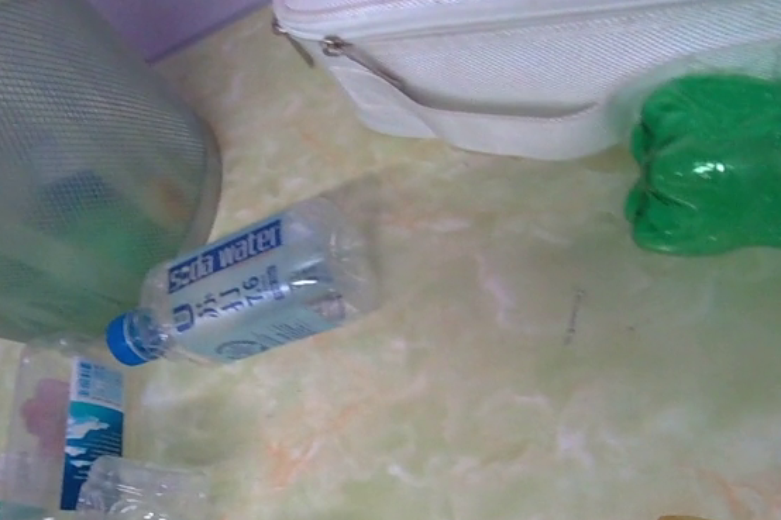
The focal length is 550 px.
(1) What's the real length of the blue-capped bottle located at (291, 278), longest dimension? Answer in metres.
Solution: 0.164
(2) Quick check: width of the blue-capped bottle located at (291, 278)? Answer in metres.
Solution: 0.063
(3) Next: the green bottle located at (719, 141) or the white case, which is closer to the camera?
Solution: green bottle
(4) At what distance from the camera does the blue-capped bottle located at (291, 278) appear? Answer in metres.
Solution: 0.257
